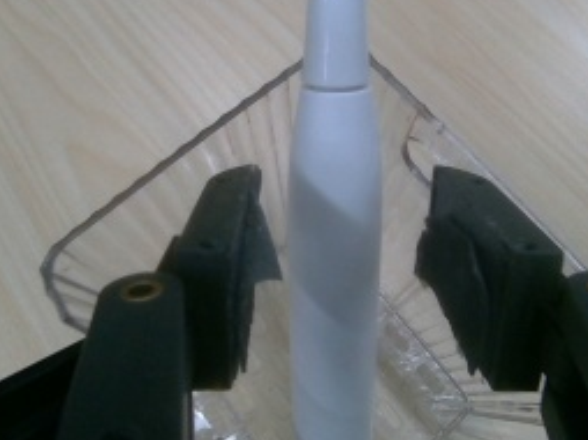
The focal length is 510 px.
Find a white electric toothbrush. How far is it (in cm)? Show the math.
Position in the image: (334, 242)
Endpoints: (290, 171), (380, 171)
Apparent size = 380 - 290 = 90 px
Actual size: about 1.7 cm
Depth = focal length * actual size / apparent size = 510 * 1.7 / 90 = 9.6 cm
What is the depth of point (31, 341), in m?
0.20
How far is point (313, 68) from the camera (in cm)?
9.2
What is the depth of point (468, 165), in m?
0.24
